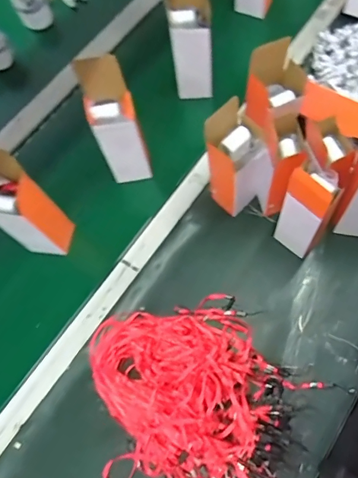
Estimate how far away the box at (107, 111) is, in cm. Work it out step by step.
Edge pixels: (95, 56), (131, 182)
True size ≈ 21.1 cm
Apparent size = √((131 - 95)² + (182 - 56)²) = 131 px
Focal length ≈ 420 px
Depth = focal length × true size / apparent size = 420 × 21.1 / 131 = 67.6 cm
